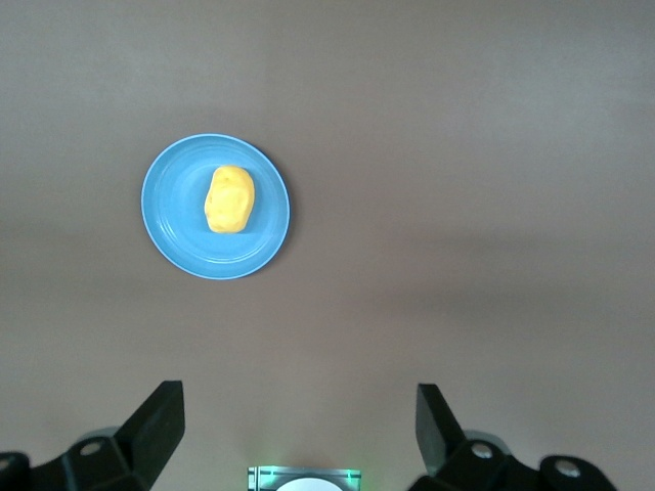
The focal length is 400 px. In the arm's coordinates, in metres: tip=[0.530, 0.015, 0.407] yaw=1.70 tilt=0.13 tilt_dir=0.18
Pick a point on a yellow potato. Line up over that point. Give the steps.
Yellow potato: at (230, 196)
Spot straight below the gripper: (317, 218)
Offset right in the image ≈ -0.107 m
Offset up in the image ≈ 0.038 m
Image right, in the arm's axes = (cos(yaw), sin(yaw)) = (cos(1.70), sin(1.70)) = (-0.129, 0.992)
Image up, in the arm's axes = (-sin(yaw), cos(yaw)) = (-0.992, -0.129)
Move = offset right × image right + offset up × image up = -0.107 × (-0.129, 0.992) + 0.038 × (-0.992, -0.129) = (-0.024, -0.111) m
Target = tip + move = (0.530, 0.015) + (-0.024, -0.111) = (0.506, -0.096) m
Length of the move = √((-0.024)² + (-0.111)²) = 0.114 m
Lined up before moving (within 0.02 m)? 0.114 ≥ 0.02, so no
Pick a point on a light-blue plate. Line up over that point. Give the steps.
Light-blue plate: at (178, 178)
Spot straight below the gripper: (317, 218)
Offset right in the image ≈ -0.188 m
Offset up in the image ≈ 0.059 m
Image right, in the arm's axes = (cos(yaw), sin(yaw)) = (cos(1.70), sin(1.70)) = (-0.129, 0.992)
Image up, in the arm's axes = (-sin(yaw), cos(yaw)) = (-0.992, -0.129)
Move = offset right × image right + offset up × image up = -0.188 × (-0.129, 0.992) + 0.059 × (-0.992, -0.129) = (-0.034, -0.194) m
Target = tip + move = (0.530, 0.015) + (-0.034, -0.194) = (0.496, -0.179) m
Length of the move = √((-0.034)² + (-0.194)²) = 0.197 m
Lined up before moving (within 0.02 m)? 0.197 ≥ 0.02, so no
